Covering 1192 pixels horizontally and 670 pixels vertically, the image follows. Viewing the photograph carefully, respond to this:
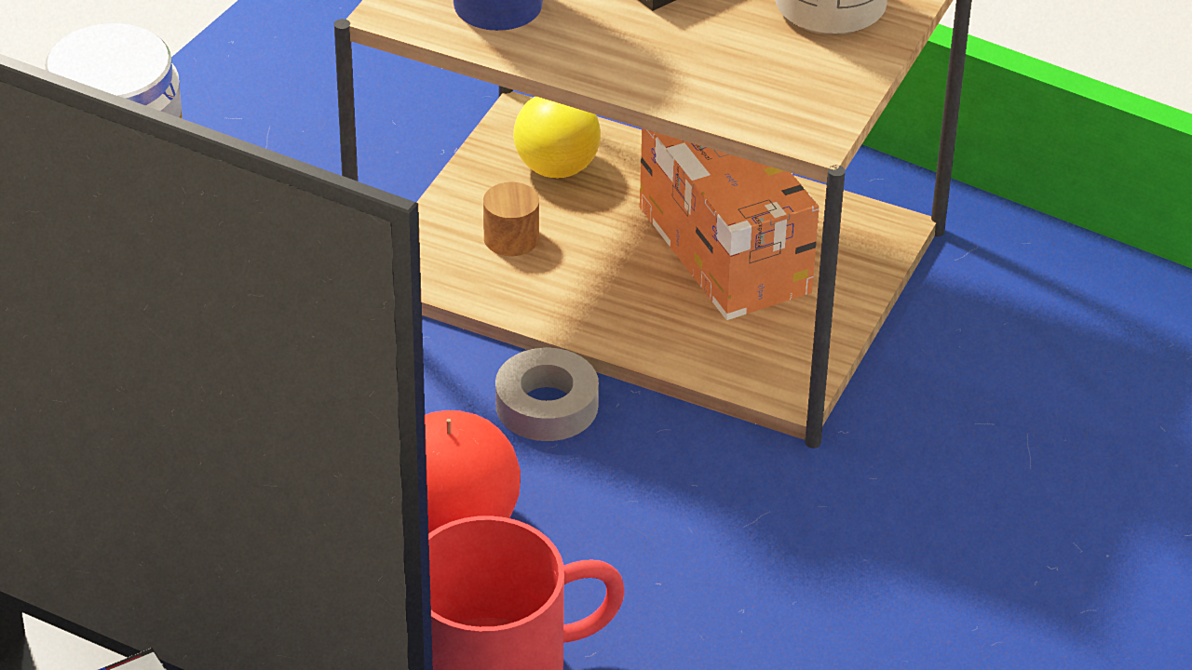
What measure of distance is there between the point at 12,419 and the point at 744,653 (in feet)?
1.46

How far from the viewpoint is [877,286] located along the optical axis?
1969 mm

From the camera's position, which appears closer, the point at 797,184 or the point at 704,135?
the point at 704,135

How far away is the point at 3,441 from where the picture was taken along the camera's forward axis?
1.57 m

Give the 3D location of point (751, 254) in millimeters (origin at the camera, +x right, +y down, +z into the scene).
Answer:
(96, -49, 1914)

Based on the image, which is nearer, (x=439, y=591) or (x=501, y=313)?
(x=439, y=591)

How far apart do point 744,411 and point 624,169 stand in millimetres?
235

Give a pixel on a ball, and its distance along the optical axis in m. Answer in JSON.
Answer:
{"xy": [556, 138], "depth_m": 2.003}

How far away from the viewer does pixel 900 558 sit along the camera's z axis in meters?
1.81

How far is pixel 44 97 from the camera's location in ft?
4.57

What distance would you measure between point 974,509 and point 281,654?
470 mm

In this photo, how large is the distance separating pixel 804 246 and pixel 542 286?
16.8 cm

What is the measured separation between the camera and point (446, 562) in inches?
67.90

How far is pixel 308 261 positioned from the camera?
4.508ft

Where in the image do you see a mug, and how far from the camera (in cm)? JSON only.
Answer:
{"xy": [504, 590], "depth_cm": 174.9}

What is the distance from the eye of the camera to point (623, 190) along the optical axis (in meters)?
2.04

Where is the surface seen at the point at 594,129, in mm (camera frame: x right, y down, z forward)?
(-1, -133, 2017)

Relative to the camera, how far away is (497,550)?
1.73m

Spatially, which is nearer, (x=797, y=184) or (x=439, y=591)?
(x=439, y=591)
